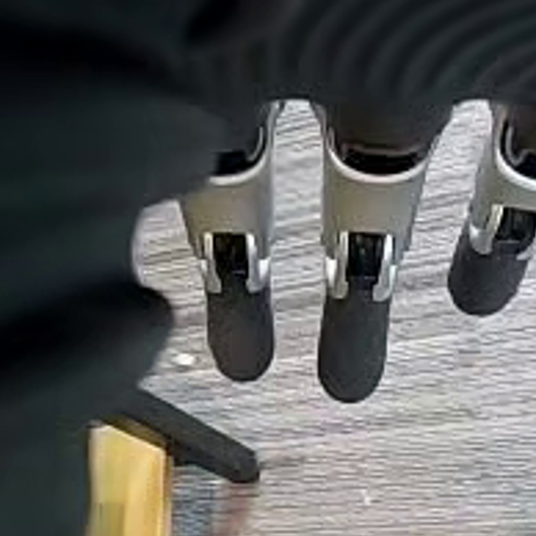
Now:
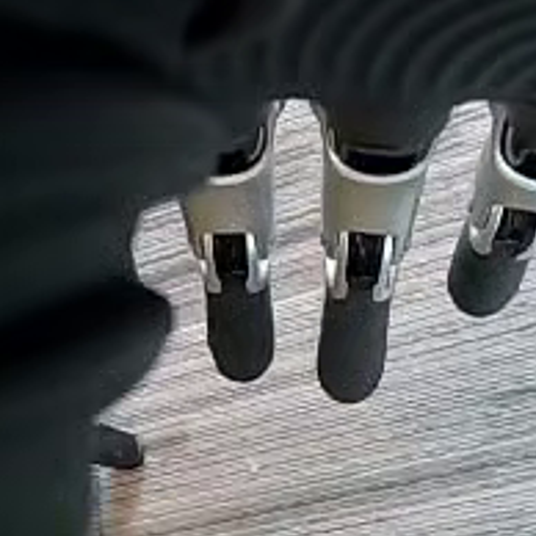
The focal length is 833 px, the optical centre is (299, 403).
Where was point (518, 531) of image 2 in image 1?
out of view
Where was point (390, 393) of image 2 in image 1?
[514, 447]
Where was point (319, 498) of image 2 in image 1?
out of view
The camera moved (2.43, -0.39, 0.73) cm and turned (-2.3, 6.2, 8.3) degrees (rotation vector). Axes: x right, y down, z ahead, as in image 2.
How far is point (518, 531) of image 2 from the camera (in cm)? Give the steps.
Match in image 1: out of view, so can't triangulate
Depth ≈ 55.1 cm
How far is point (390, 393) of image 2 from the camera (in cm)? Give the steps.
Match in image 1: (514, 447)
Lens distortion: small
With the camera's turn undone = (514, 447) rotated by (2.3, -6.2, -8.3) degrees = (422, 389)
Shift in x = 422 - 390 = 32 px
Pixels from centre = 422 - 299 = 123 px
Depth = (focal length × move right - pixels from centre × move ahead) / shift = (833 × 2.43 - 123 × 0.73) / 32 = (2024.19 - 89.79) / 32 = 1934.4 / 32 = 60.5 cm
